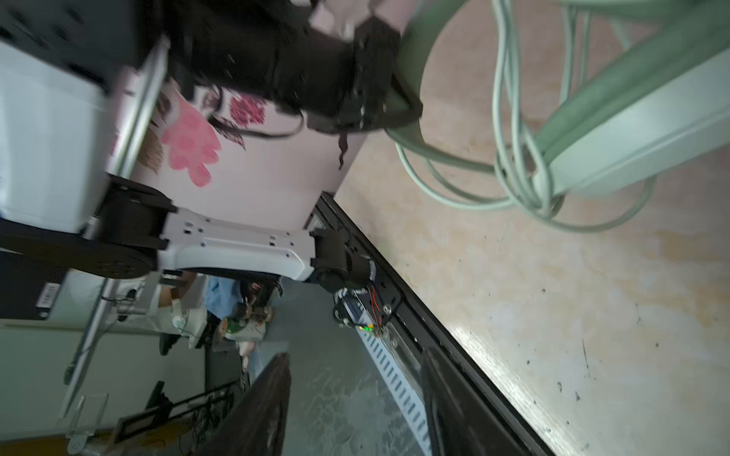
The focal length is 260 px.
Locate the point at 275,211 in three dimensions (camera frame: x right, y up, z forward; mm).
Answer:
(-220, 11, 713)

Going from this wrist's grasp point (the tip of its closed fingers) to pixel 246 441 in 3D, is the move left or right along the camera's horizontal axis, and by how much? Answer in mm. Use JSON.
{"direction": "left", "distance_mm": 24}

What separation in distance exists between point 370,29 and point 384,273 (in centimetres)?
36.9

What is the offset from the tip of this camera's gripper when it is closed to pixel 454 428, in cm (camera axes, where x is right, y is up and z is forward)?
(2.7, 0.0, -2.9)

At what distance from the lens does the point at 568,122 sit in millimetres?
124

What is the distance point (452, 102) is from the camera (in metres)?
0.482

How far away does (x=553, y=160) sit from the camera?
0.139m

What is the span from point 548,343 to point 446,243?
170 mm

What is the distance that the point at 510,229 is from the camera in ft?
1.125

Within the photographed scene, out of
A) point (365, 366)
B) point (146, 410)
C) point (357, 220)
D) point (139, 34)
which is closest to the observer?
point (139, 34)

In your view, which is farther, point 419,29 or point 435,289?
point 435,289

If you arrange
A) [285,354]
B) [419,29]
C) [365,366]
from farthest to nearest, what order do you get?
[285,354] > [365,366] > [419,29]

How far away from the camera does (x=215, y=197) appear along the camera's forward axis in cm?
62.4

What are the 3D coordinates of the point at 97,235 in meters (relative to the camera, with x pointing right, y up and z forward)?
(-0.254, -0.019, 0.253)

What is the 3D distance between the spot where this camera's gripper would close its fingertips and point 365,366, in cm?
40.5

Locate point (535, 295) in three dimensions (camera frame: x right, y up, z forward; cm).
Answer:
(21.4, -8.8, 30.1)

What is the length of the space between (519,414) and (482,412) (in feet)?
1.009

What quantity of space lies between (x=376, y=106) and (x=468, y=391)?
0.562 feet

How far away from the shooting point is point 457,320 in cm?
36.0

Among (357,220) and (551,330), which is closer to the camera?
(551,330)

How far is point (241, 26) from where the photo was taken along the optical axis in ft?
0.499

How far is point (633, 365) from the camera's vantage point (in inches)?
9.14

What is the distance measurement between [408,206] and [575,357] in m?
0.301

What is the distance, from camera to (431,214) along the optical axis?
443 mm

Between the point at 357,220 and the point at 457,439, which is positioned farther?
the point at 357,220

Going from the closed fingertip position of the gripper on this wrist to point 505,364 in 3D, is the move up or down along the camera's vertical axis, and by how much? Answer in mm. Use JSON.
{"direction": "down", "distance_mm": 115}

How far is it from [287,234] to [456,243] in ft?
0.847
